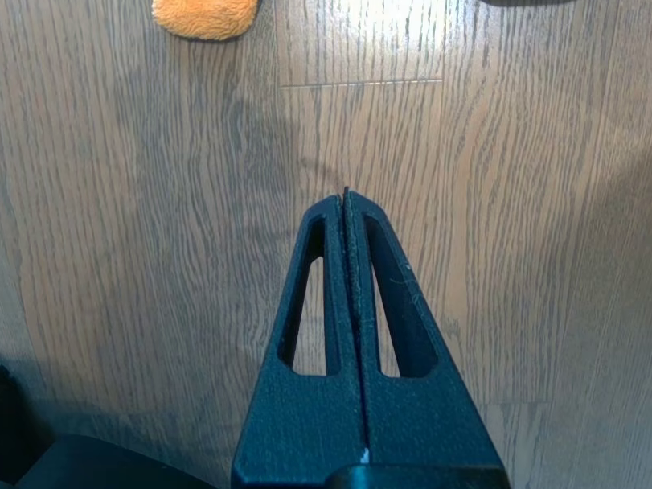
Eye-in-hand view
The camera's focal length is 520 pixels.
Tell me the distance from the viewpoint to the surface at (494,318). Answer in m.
Looks like 0.495 m.
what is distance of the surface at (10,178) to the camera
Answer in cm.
Maybe 41.8 cm.
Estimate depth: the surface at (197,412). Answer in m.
Around 0.518 m.
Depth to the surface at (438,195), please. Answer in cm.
It's 44.5 cm away.
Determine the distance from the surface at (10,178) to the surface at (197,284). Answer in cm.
approx 17.9 cm
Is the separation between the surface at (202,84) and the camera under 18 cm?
No
